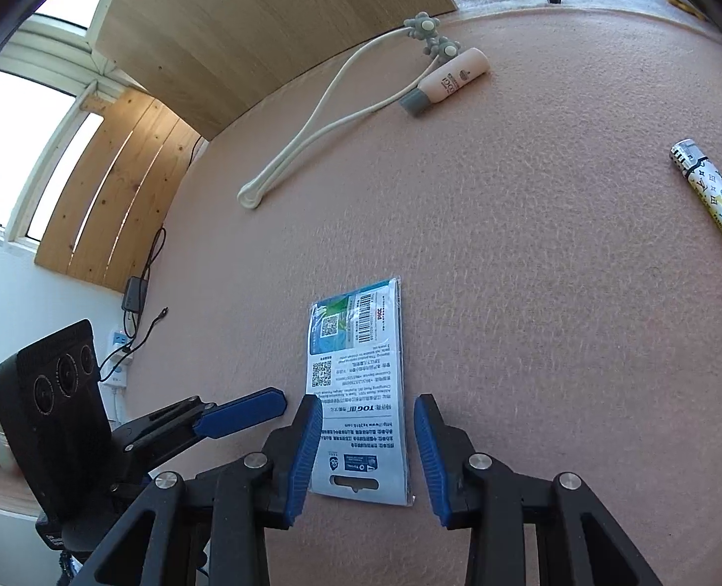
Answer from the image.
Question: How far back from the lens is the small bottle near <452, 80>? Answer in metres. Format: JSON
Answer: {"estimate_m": 0.161}

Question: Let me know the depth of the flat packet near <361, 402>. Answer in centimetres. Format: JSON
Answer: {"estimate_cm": 13.8}

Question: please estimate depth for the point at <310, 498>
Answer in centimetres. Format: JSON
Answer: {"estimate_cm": 14.1}

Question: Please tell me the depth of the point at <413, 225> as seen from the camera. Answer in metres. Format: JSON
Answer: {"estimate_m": 0.158}

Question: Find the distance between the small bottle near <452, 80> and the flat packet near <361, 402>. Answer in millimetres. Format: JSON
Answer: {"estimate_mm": 205}

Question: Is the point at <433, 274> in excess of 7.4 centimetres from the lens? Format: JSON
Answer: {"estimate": true}

